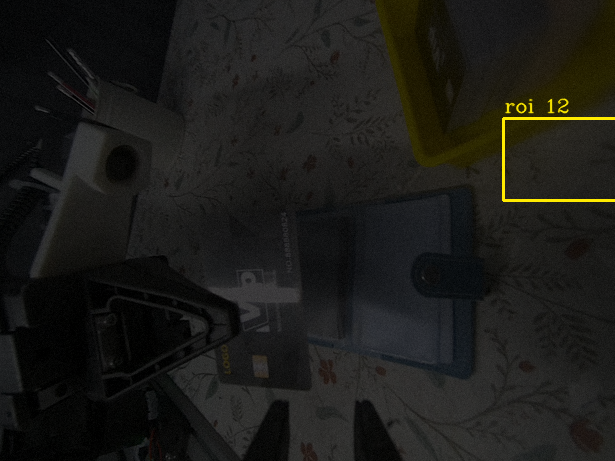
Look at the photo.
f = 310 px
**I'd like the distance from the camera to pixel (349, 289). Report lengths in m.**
From where the picture was taken, pixel (349, 289) is about 0.225 metres away.

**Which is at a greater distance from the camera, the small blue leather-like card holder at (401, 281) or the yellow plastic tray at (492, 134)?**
Of the small blue leather-like card holder at (401, 281) and the yellow plastic tray at (492, 134), the camera is farther from the small blue leather-like card holder.

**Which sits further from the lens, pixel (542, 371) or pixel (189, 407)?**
Measured from the camera, the farther of pixel (189, 407) and pixel (542, 371) is pixel (189, 407).

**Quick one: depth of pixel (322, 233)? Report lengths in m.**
Along the camera's viewing axis, pixel (322, 233) is 0.253 metres out.

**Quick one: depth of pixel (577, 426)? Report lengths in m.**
Pixel (577, 426) is at a depth of 0.133 metres.

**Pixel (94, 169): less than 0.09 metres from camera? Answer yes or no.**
No

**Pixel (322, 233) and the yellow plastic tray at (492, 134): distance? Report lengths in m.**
The direct distance between pixel (322, 233) and the yellow plastic tray at (492, 134) works out to 0.140 metres.

